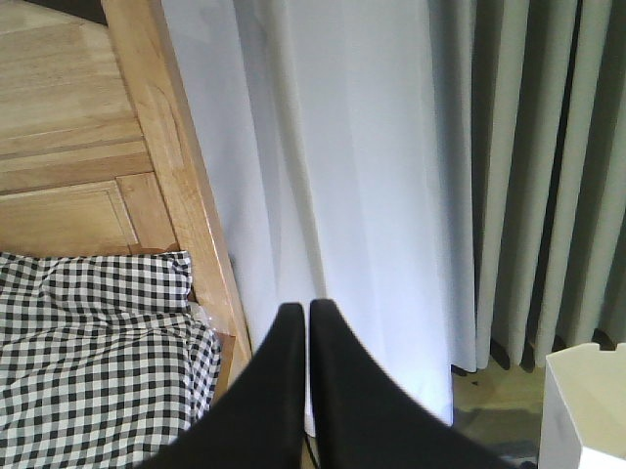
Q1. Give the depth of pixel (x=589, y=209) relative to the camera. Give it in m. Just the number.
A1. 1.046

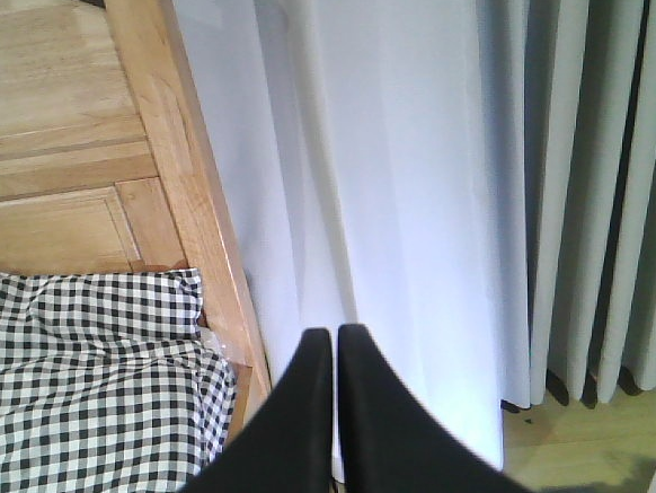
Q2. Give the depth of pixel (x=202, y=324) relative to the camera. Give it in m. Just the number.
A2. 0.864

